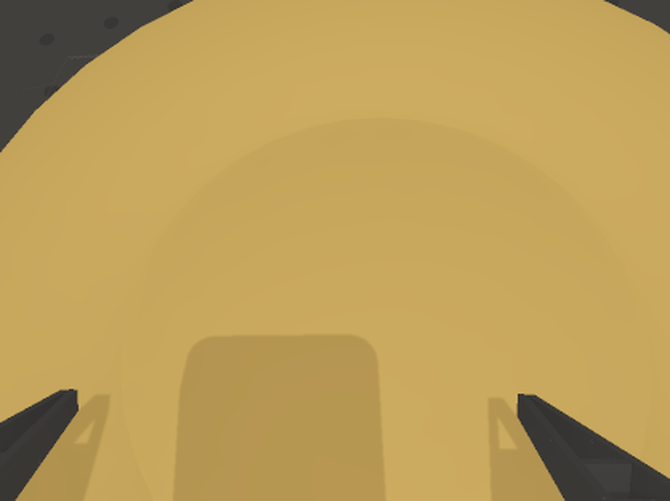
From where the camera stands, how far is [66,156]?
0.176m

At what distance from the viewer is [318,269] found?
0.169 metres

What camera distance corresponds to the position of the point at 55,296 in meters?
0.164

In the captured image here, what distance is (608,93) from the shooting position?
0.570 ft

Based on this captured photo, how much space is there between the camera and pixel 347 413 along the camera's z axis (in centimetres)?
15.5

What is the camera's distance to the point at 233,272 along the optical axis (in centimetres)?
17.0

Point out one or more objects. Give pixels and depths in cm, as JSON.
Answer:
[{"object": "plate", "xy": [377, 295], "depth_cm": 16.6}]

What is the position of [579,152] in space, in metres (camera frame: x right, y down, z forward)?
(0.061, -0.025, 0.173)

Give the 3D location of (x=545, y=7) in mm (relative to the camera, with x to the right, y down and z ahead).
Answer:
(56, -65, 182)

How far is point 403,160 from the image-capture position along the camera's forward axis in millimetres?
179

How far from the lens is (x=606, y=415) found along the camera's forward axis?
5.97 inches
